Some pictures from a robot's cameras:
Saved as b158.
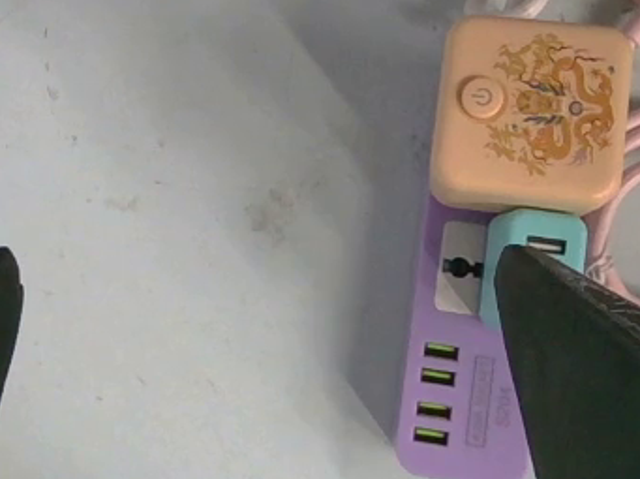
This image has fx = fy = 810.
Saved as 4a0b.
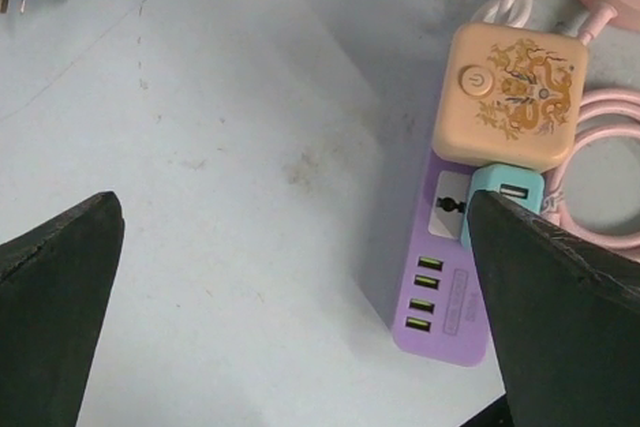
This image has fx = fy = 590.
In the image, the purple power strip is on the right.
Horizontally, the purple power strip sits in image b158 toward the right.
